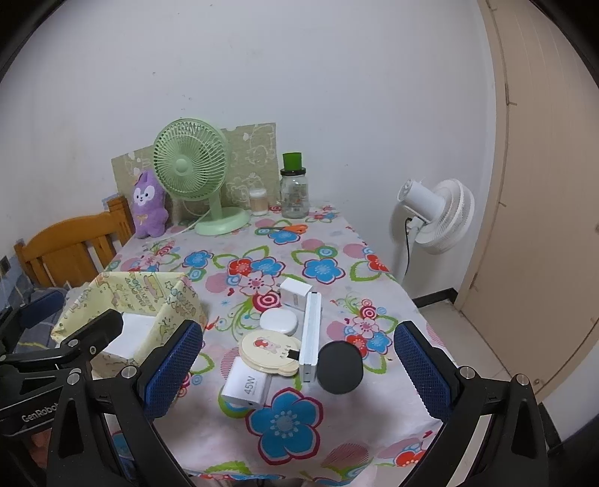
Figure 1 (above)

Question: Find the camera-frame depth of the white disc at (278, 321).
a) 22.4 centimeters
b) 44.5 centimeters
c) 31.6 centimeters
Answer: c

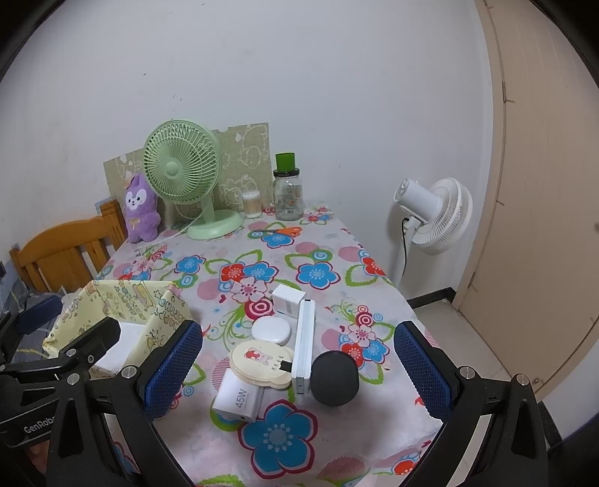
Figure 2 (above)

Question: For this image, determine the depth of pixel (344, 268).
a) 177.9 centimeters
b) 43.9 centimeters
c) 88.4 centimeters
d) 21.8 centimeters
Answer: b

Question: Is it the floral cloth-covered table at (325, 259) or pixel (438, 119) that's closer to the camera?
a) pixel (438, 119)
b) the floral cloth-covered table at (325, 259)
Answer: b

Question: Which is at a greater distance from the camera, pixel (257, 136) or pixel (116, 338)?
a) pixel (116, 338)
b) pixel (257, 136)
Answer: b

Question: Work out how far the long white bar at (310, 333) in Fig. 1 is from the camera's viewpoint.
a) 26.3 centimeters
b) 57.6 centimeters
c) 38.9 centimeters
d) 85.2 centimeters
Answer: a

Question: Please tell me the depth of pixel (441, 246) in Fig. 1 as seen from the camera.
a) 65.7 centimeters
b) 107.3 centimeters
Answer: a

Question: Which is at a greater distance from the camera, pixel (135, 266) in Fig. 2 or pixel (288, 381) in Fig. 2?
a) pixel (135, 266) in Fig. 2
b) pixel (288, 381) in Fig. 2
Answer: a

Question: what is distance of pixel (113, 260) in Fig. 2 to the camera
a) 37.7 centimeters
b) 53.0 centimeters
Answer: b

